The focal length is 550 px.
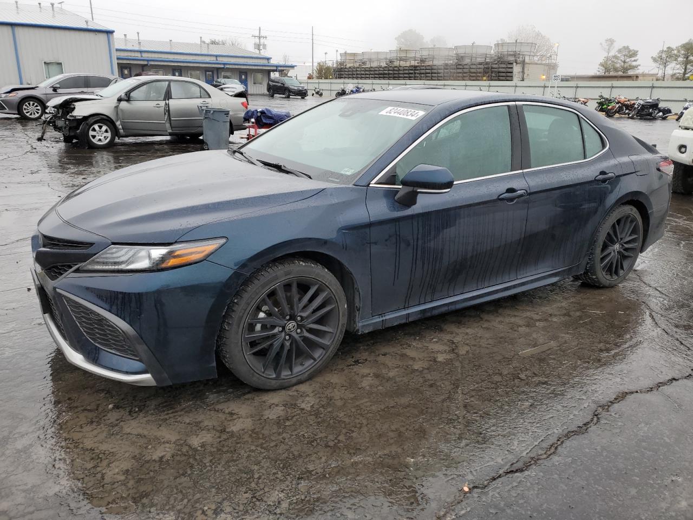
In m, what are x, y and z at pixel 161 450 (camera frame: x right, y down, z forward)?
(-0.86, 0.88, 2.56)

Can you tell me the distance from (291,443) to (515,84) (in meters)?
48.5

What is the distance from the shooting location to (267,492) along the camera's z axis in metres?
2.33

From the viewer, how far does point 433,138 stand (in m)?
3.45

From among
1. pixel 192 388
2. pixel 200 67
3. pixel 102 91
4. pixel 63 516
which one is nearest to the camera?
pixel 63 516

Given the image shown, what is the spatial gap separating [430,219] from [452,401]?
107 cm

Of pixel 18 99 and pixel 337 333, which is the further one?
pixel 18 99

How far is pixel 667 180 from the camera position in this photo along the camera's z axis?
4.81 meters

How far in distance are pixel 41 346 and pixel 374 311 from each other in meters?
2.10

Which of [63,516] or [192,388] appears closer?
[63,516]

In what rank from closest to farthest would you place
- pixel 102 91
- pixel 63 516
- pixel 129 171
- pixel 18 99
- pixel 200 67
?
pixel 63 516 < pixel 129 171 < pixel 102 91 < pixel 18 99 < pixel 200 67

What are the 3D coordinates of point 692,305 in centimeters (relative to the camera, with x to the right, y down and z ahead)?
(280, 37, 448)

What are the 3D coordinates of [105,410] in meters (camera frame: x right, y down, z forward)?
(-1.25, 0.78, 2.86)

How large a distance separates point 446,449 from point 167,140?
45.8 feet

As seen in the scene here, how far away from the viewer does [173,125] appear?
506 inches

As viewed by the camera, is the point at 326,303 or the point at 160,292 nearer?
the point at 160,292

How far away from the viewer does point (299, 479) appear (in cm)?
241

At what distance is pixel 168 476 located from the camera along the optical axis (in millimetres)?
2395

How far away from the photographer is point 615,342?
3.83 metres

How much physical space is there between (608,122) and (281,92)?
4534 cm

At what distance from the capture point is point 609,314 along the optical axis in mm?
4277

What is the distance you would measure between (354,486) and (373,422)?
0.49 meters

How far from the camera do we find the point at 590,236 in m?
4.34
